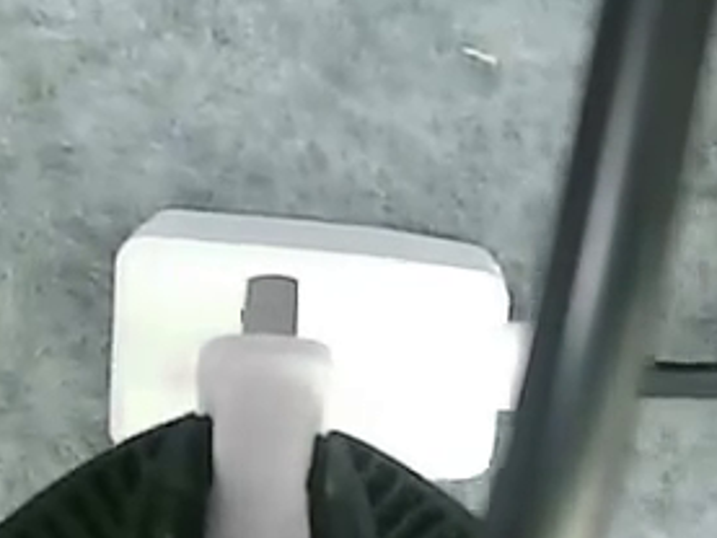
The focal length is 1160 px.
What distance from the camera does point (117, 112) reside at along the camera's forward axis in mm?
158

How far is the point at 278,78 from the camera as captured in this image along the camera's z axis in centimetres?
15.5

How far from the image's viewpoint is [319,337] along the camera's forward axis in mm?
149

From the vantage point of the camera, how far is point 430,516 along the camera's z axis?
0.108m

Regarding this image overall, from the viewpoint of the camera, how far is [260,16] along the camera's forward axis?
0.152 metres

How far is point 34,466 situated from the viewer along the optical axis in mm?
185

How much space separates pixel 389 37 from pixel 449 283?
0.110 feet

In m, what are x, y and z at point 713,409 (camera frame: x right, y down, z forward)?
(0.052, 0.020, 0.175)

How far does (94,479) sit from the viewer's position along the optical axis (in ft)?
0.370

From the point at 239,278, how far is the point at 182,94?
2.7 centimetres

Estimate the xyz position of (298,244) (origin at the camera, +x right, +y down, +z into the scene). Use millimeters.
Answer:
(-8, -3, 151)

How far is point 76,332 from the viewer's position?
0.571ft

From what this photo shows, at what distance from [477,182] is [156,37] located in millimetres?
48

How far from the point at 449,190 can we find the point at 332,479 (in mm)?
58

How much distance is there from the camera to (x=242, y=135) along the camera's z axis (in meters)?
0.159

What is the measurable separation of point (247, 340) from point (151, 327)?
0.026 m

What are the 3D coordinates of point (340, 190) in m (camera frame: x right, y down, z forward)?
(-0.003, -0.011, 0.162)

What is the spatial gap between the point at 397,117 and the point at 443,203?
1.4cm
